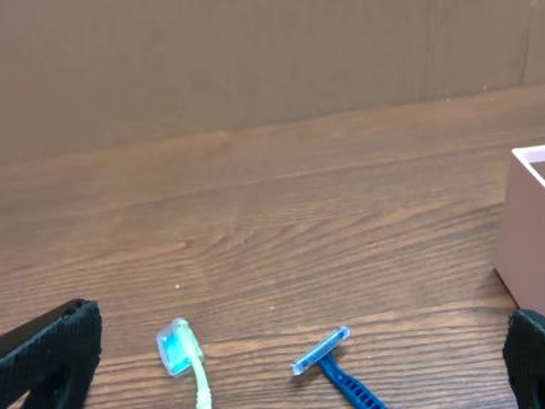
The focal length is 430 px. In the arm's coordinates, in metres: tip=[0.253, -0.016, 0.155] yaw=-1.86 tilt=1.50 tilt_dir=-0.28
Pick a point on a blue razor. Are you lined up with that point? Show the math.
Blue razor: pixel (354, 389)
Where the gripper would land if it went straight down: below the picture
Error right in the picture: about 0.014 m
Error up in the picture: about 0.088 m
Picture right, in the arm's axes = (cos(yaw), sin(yaw)) = (cos(-1.86), sin(-1.86)) = (-0.285, -0.958)
Picture up, in the arm's axes = (-sin(yaw), cos(yaw)) = (0.958, -0.285)
Move = error right * picture right + error up * picture up = 0.014 * (-0.285, -0.958) + 0.088 * (0.958, -0.285) = (0.080, -0.038) m
Target = tip + move = (0.253, -0.016) + (0.080, -0.038) = (0.333, -0.054) m
Length of the move = sqrt(0.080^2 + (-0.038)^2) = 0.089 m
Lined up (within 0.02 m)? 0.089 >= 0.02, so no
